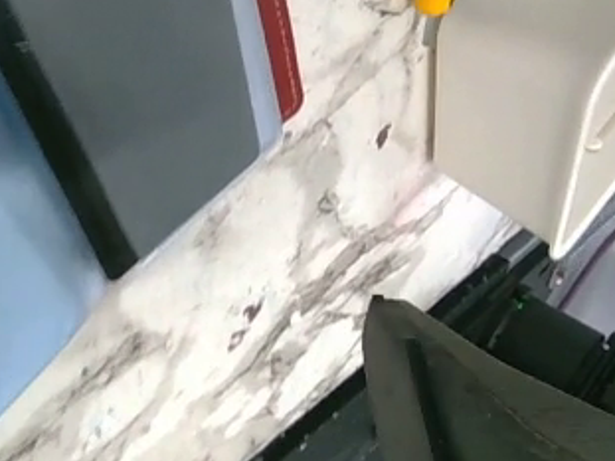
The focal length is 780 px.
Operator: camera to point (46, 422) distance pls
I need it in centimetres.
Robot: 21 centimetres
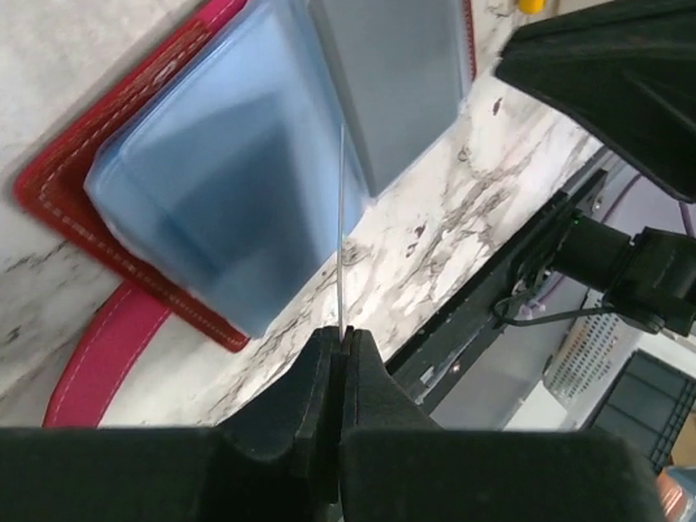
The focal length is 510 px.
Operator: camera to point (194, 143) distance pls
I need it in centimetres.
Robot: 13 centimetres
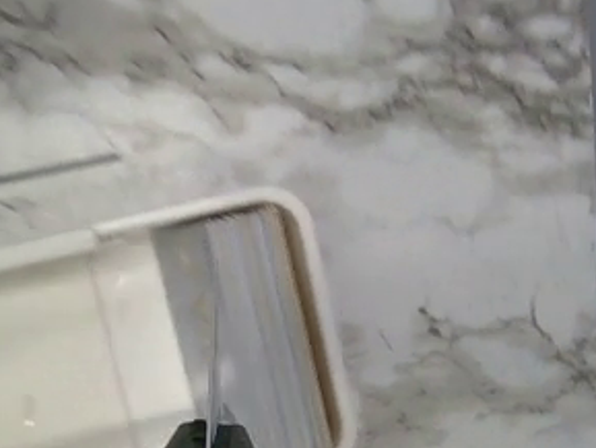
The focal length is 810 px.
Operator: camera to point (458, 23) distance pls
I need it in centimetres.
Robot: 35 centimetres
